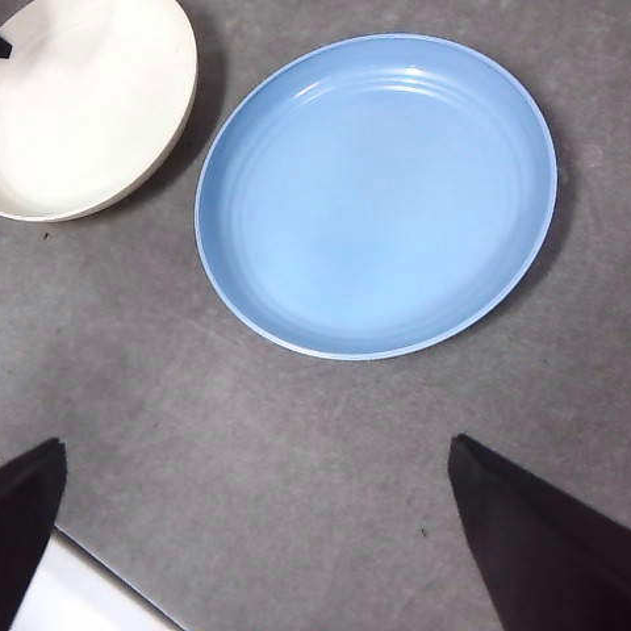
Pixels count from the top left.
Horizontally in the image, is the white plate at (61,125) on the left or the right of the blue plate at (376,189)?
left

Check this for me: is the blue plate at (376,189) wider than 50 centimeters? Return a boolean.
false

